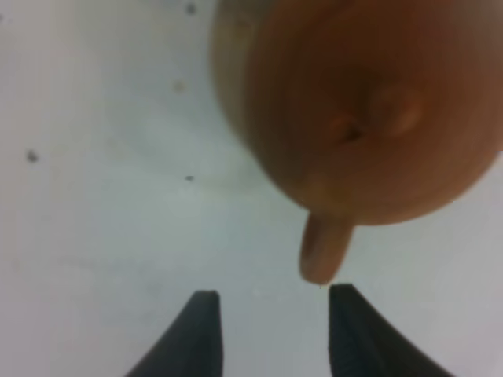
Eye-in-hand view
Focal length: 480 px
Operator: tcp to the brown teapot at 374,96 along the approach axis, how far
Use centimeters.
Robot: Something like 3.8 cm.
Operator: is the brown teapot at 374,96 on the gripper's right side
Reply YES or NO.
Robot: YES
